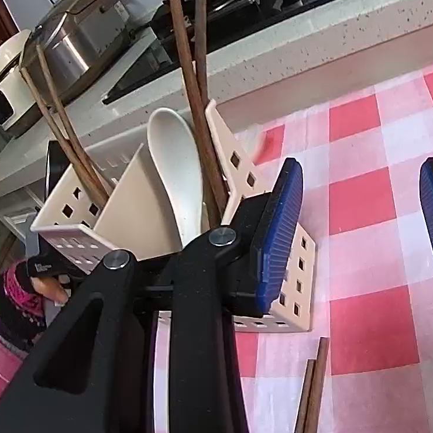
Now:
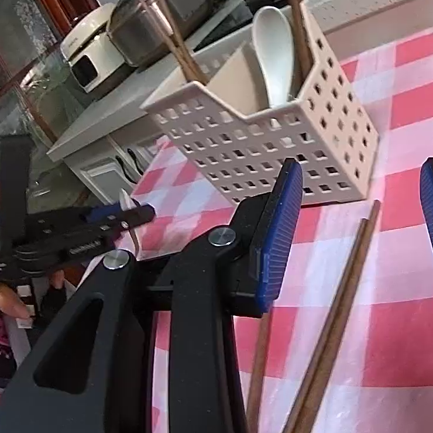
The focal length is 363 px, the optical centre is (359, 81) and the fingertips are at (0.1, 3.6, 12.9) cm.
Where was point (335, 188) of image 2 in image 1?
[271, 325]
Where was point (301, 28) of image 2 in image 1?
[208, 146]
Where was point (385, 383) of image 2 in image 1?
out of view
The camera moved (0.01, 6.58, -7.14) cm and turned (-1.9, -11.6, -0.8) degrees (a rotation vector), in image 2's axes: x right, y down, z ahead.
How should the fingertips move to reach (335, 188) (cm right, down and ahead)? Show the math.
Same point in image 1: (271, 325)
Lens distortion: too large to triangulate
Depth ≈ 27.5 cm
Right of the camera ≈ -1.9 cm
Down from the camera ≈ 8.4 cm
From the fingertips = (right, down, depth) − fingertips = (-1.9, 8.4, 27.5) − (0.1, 3.6, 12.9) = (-2.0, 4.8, 14.6) cm
Between the fingers? no
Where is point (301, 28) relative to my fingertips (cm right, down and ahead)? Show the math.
Same point in image 1: (208, 146)
Lens distortion: large, but it has little effect on this depth
Corrected for the turn = (208, 146) rotated by (1.9, 11.6, 0.8) degrees = (288, 129)
Disparity in y = 129 − 28 = 101 px
Pixels from centre = 129 − 81 = 48 px
Depth = (focal length × move down − pixels from centre × move ahead) ÷ disparity = (363 × 6.58 − 48 × (-7.14)) ÷ 101 = (2388.54 − (-342.72)) ÷ 101 = 2731.26 ÷ 101 = 27.0 cm
Right of the camera ≈ -4.4 cm
Down from the camera ≈ -4.1 cm
From the fingertips = (right, down, depth) − fingertips = (-4.4, -4.1, 27.0) − (0.1, 3.6, 12.9) = (-4.5, -7.7, 14.1) cm
Between the fingers? no
